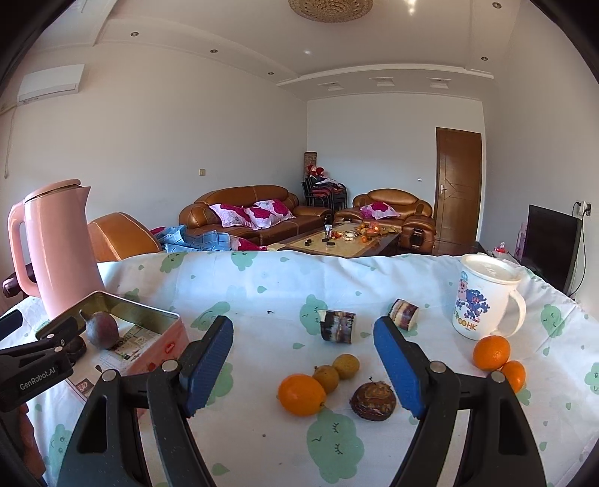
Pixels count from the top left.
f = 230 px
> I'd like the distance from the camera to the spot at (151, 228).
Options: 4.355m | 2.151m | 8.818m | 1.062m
2.151m
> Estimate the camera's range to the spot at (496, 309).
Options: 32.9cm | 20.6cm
20.6cm
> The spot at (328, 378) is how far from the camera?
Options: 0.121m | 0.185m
0.185m
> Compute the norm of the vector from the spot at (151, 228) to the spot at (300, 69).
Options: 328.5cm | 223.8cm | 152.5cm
328.5cm
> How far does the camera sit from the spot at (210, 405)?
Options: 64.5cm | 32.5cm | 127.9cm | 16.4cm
16.4cm
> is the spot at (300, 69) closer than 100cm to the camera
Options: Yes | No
No
